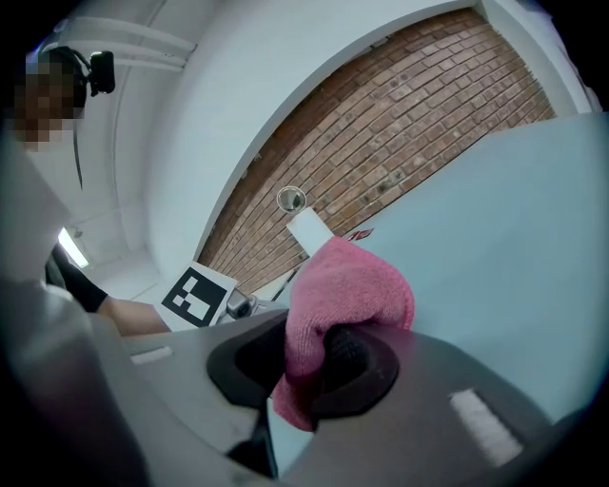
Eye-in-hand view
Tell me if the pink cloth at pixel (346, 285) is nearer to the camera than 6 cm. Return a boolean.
False
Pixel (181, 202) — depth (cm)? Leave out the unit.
104.1
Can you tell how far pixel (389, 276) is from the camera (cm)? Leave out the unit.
8.3
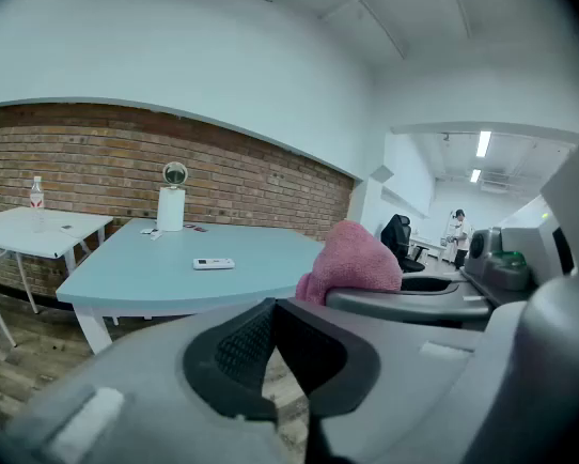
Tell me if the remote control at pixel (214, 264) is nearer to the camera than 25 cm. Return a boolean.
False
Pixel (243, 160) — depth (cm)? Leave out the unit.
105.5
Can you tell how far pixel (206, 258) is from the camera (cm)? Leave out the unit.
53.4
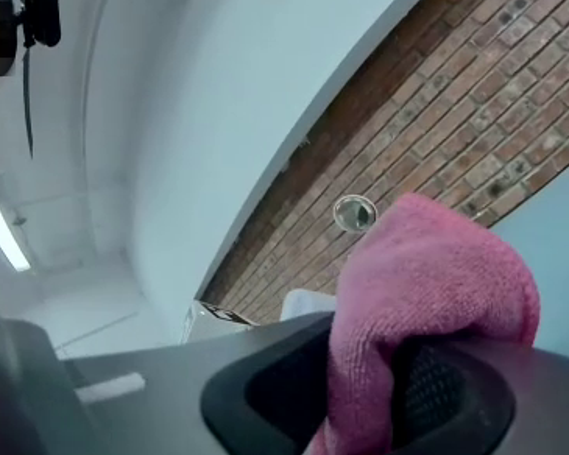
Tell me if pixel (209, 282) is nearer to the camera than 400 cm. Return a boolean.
True
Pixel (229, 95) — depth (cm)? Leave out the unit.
97.7
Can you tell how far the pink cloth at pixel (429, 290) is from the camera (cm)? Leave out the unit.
7.0
